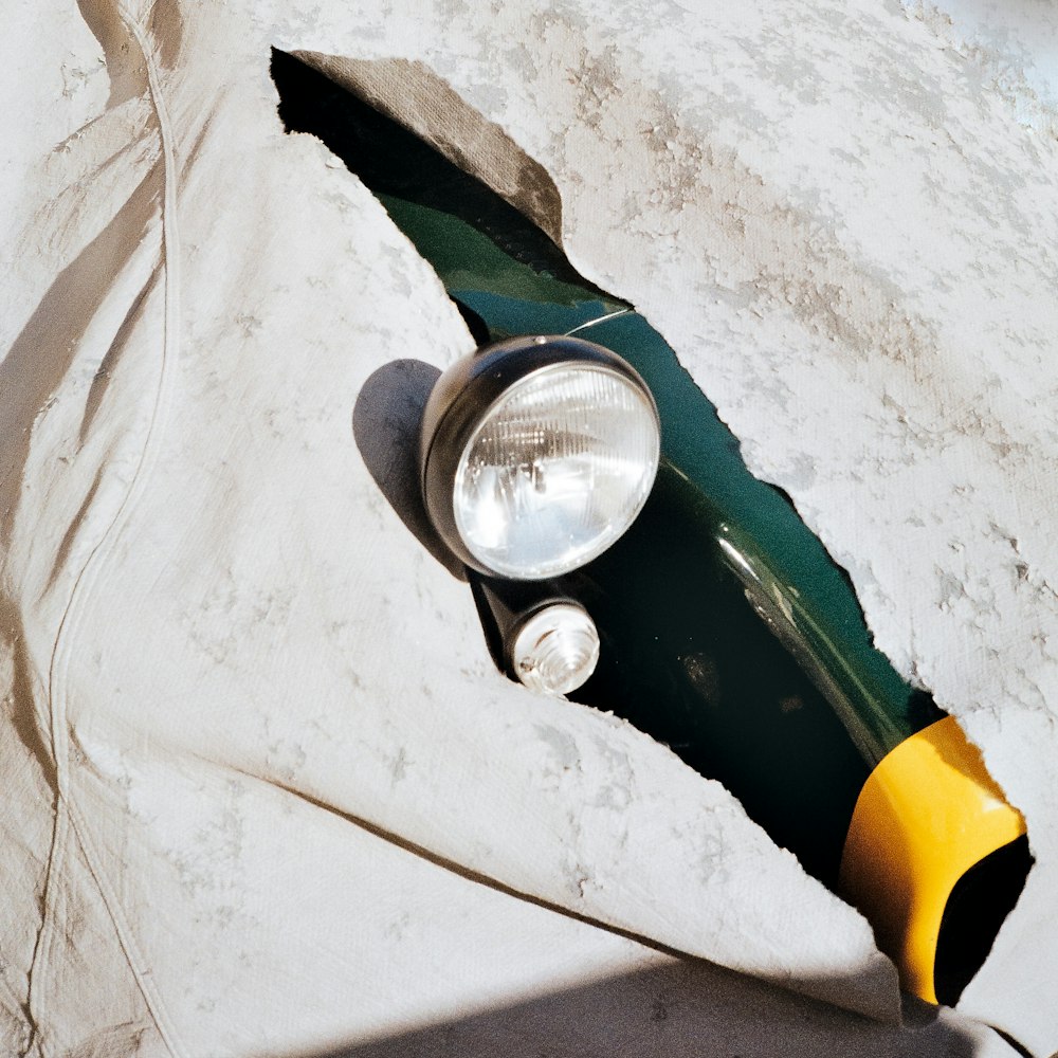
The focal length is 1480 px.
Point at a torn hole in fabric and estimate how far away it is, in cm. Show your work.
Location: (692, 553)
Edges: (336, 58), (978, 966)
Size in pixels = sqrt((978 - 336)^2 + (966 - 58)^2) = 1112 px
Physical size: about 85.9 cm
Distance = focal length * physical size / size in pixels = 1480 * 85.9 / 1112 = 114.3 cm
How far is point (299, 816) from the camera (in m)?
1.087
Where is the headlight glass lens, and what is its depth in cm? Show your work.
Location: (557, 471)
Edges: (480, 562), (631, 380)
Size in pixels = sqrt((631 - 480)^2 + (562 - 380)^2) = 236 px
Physical size: about 16.8 cm
Distance = focal length * physical size / size in pixels = 1480 * 16.8 / 236 = 105.4 cm
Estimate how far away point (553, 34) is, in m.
1.394
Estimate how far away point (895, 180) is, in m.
1.307
